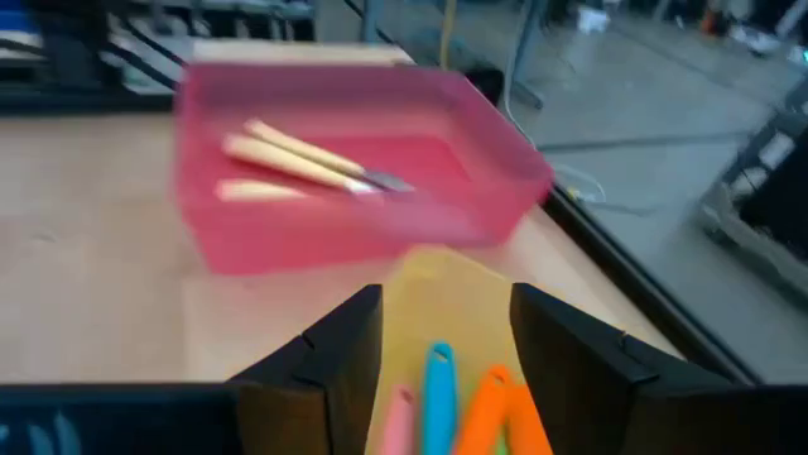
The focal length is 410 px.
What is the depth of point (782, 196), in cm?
160.0
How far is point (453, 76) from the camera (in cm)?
41.7
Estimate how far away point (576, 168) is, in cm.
215.5
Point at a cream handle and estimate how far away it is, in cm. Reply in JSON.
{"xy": [304, 149], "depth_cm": 34.0}
